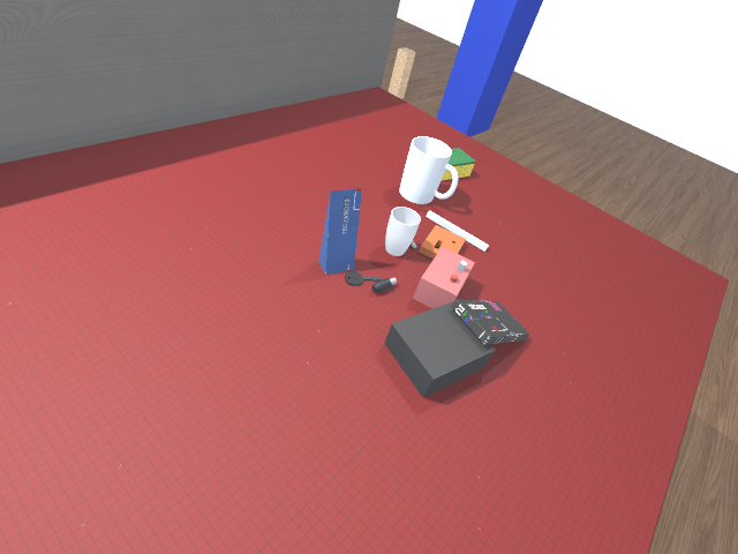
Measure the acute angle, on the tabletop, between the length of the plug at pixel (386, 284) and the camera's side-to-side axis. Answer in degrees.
about 37 deg

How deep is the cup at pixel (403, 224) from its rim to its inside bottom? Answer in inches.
about 2.6 in

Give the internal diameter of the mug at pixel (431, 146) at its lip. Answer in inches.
about 2.7 in

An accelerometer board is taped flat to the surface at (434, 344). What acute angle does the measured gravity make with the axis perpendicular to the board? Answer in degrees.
about 0 deg

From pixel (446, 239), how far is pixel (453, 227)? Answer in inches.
about 1.9 in

